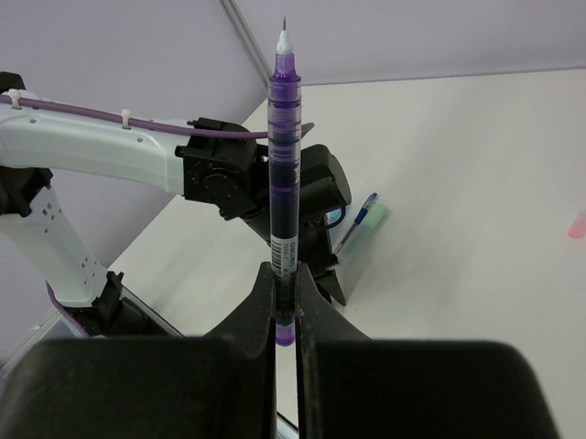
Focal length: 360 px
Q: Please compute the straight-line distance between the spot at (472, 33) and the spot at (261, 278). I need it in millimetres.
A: 757 millimetres
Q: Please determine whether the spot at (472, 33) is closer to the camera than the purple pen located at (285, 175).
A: no
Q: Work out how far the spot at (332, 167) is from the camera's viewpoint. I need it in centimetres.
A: 35.1 centimetres
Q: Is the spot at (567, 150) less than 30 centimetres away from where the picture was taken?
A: no
